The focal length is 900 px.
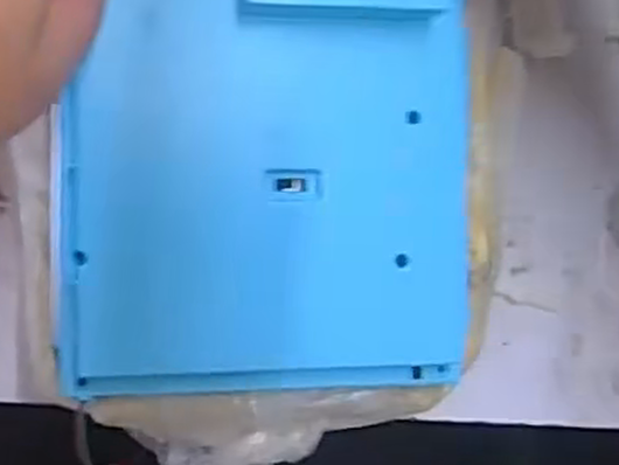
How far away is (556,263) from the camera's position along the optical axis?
1.194ft

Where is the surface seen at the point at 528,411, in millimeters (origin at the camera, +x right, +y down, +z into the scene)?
(84, 69, 367)

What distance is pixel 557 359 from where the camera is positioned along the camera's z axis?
0.371 metres

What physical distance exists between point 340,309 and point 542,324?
11.6 cm

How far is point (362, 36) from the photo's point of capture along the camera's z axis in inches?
10.79

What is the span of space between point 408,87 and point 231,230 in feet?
0.231

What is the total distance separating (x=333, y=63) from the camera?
27.3 cm

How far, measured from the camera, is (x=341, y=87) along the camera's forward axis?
275 mm

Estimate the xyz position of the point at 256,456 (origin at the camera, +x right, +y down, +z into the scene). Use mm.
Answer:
(-19, 75, 307)

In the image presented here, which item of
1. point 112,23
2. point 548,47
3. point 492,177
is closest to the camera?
point 112,23

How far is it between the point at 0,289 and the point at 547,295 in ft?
0.684

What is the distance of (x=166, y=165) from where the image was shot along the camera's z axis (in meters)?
0.263

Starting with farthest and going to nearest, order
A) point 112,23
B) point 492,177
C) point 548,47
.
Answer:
point 548,47 → point 492,177 → point 112,23

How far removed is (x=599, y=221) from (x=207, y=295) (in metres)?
0.173

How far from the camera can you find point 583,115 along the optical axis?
358 millimetres

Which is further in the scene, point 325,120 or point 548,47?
point 548,47

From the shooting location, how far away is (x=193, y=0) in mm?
262

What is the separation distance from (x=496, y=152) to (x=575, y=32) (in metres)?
0.073

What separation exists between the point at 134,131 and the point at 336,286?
0.079 metres

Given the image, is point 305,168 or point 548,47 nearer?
point 305,168

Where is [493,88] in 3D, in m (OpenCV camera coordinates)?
(0.061, -0.049, 0.308)

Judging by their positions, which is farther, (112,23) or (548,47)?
(548,47)

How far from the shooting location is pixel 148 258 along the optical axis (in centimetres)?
26.5
